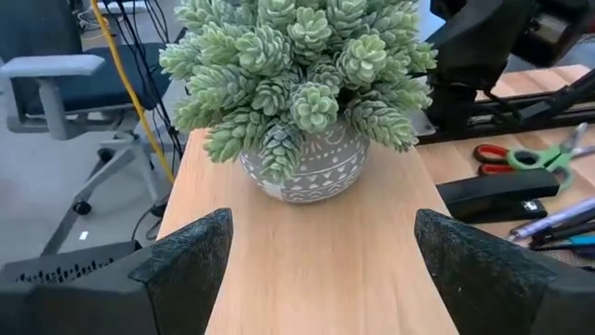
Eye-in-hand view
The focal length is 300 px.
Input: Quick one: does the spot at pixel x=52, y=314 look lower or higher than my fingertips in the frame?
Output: Lower
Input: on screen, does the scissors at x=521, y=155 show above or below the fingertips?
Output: Above
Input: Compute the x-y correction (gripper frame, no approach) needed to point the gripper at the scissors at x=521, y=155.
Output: Right: 288 mm, down: 63 mm
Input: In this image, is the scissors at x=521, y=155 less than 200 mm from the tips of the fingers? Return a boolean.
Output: False
